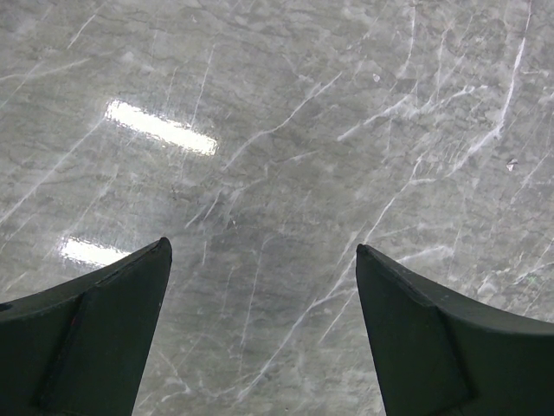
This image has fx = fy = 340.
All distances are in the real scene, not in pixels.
From the spot at (534, 255) to the spot at (54, 284) it is 0.466 meters.
The photo places the spot at (185, 43) at a depth of 0.259 meters.
Looking through the camera, the spot at (98, 308) is about 0.090 meters away.
Looking at the spot at (54, 284) and the spot at (424, 216), the camera sits closer to the spot at (54, 284).
Along the camera's viewing axis, the spot at (283, 157) is 0.287 meters out.
